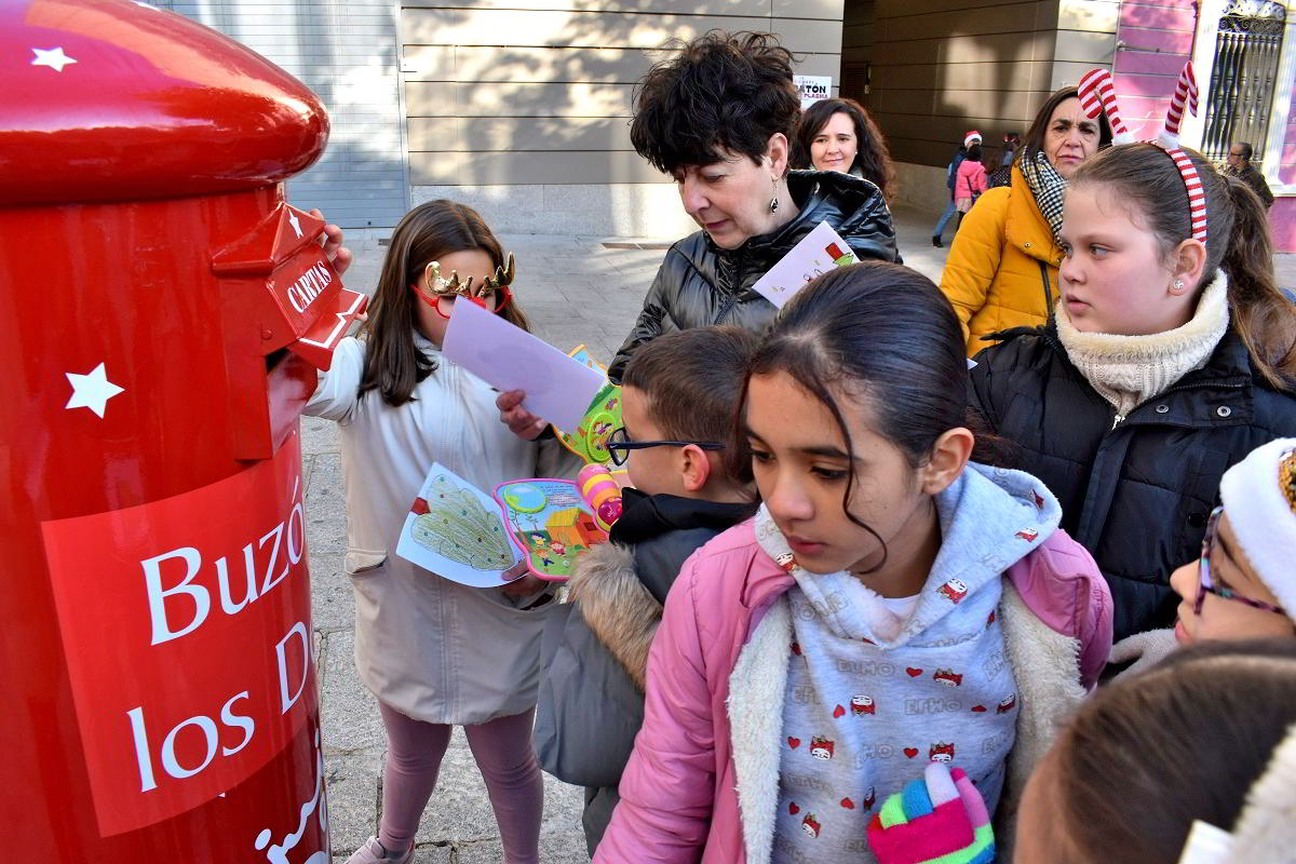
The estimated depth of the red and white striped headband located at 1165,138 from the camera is 6 ft.
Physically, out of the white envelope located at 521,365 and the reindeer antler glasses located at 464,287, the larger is the white envelope.
